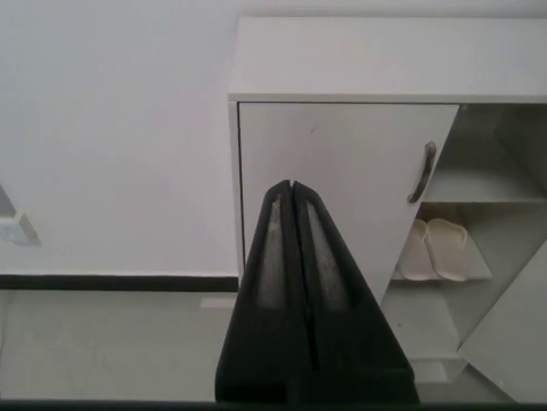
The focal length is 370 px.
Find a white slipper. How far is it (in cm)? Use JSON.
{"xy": [446, 240], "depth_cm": 86.8}
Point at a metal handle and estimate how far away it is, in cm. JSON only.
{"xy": [430, 148], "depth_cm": 48.4}
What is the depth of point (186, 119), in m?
0.80
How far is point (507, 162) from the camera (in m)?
0.73
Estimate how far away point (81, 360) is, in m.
1.07
